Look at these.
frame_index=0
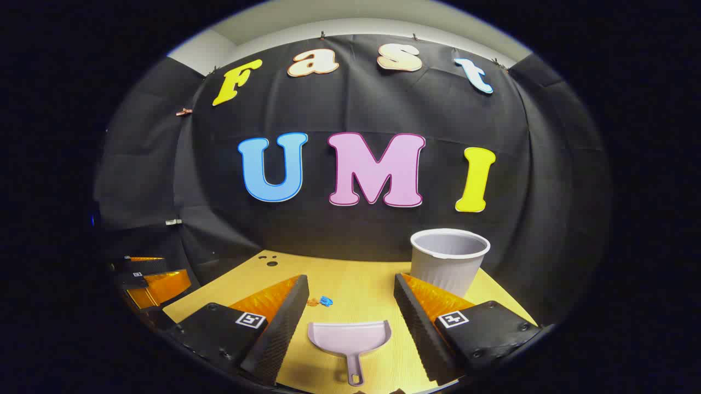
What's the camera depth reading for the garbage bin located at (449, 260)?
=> approx. 32.2 centimetres
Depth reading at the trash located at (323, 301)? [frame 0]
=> approx. 44.9 centimetres
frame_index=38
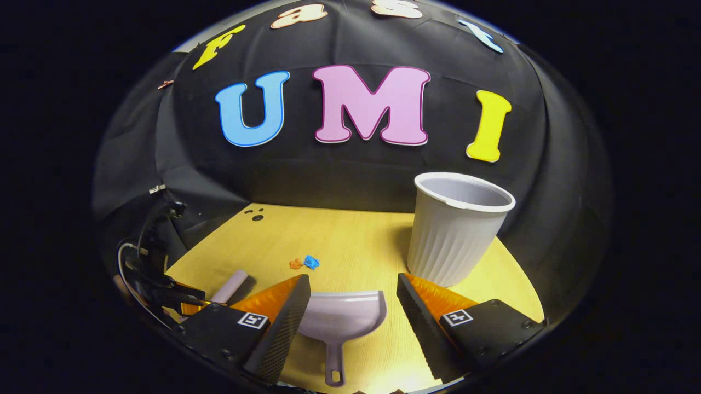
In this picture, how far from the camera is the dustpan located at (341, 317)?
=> approx. 26.9 centimetres
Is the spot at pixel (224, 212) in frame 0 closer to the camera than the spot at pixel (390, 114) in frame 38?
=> no
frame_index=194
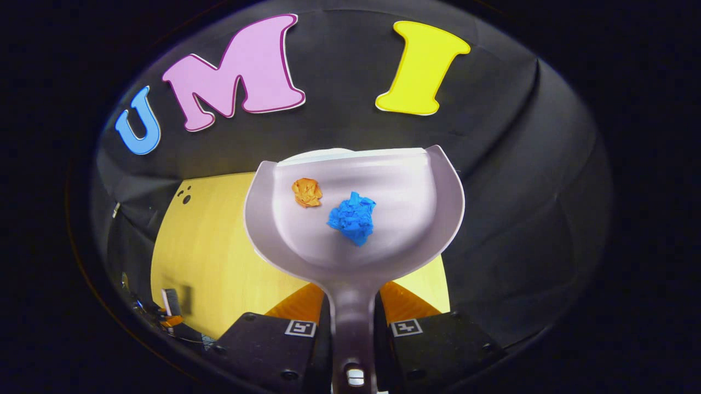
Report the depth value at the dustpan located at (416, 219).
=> approx. 14.5 centimetres
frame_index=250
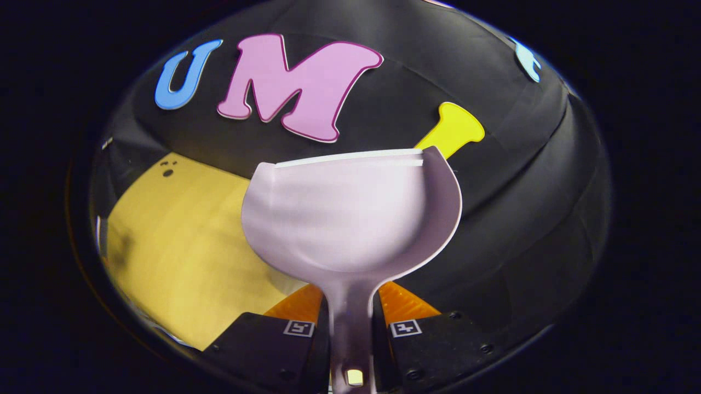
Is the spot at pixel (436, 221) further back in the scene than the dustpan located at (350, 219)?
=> no
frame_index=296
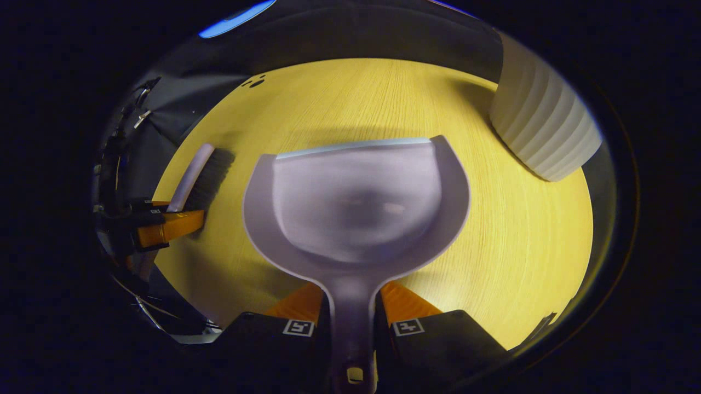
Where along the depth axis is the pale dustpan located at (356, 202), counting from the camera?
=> approx. 16.0 centimetres
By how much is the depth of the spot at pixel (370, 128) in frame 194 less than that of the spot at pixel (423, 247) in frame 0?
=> 11.1 centimetres
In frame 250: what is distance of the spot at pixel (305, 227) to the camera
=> approx. 15.7 centimetres
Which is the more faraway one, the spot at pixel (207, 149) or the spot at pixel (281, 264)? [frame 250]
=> the spot at pixel (207, 149)
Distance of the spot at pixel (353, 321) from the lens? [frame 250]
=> approx. 8.1 centimetres
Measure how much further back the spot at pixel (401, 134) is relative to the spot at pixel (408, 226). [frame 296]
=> approx. 5.3 centimetres
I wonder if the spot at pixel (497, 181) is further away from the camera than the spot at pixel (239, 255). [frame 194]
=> yes
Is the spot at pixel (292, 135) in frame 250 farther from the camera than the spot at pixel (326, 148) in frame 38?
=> no
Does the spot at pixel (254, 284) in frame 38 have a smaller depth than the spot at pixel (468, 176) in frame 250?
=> yes
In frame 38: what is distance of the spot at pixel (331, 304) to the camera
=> approx. 29.9 centimetres
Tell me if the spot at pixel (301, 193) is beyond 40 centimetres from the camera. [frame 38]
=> yes
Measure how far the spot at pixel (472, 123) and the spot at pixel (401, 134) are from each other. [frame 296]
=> approx. 12.5 centimetres
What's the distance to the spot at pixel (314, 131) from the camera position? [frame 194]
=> approx. 37.7 centimetres
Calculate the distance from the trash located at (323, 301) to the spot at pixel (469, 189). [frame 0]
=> approx. 73.0 centimetres
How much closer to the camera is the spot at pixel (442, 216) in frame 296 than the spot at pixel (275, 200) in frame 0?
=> 56.8 centimetres
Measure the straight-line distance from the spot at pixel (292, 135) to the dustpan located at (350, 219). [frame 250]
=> approx. 31.6 centimetres
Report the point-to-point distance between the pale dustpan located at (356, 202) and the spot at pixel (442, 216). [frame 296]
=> approx. 7.8 centimetres
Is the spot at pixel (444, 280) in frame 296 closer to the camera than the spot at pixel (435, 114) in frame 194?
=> yes
